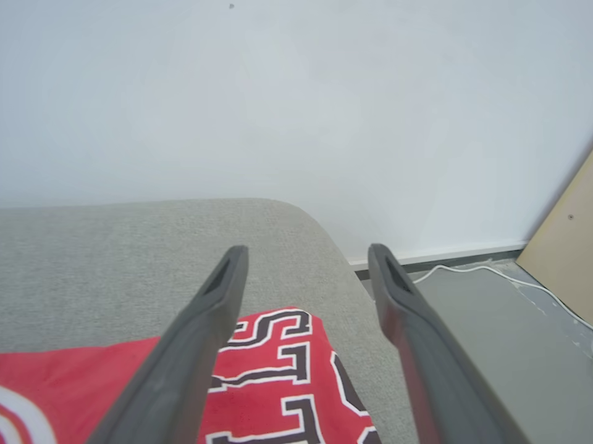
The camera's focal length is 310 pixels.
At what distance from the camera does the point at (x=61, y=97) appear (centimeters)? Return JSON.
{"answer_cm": 38.4}
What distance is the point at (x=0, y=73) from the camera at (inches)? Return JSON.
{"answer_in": 13.8}
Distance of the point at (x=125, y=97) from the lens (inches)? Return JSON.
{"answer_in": 16.0}
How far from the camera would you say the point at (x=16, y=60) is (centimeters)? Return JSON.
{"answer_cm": 34.9}
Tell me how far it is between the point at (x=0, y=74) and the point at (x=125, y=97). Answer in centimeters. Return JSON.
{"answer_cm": 13.0}
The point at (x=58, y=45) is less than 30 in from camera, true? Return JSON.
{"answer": true}
